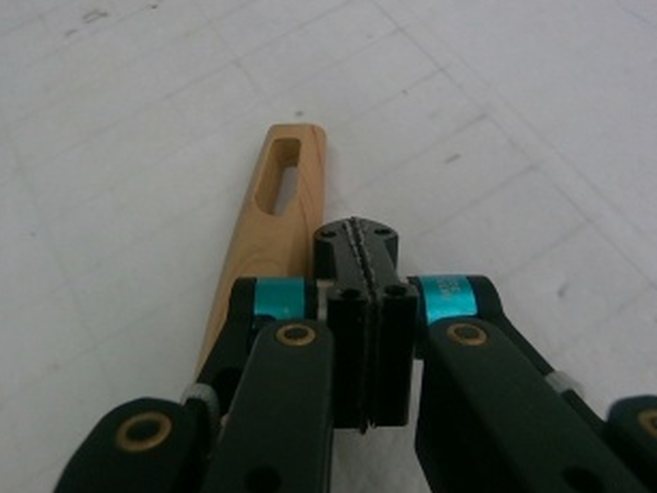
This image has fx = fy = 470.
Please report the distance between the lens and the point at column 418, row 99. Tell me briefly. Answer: Roughly 132mm from the viewpoint.
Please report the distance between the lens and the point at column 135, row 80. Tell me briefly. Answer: Roughly 139mm from the viewpoint.
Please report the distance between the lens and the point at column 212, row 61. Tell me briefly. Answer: Roughly 141mm from the viewpoint.
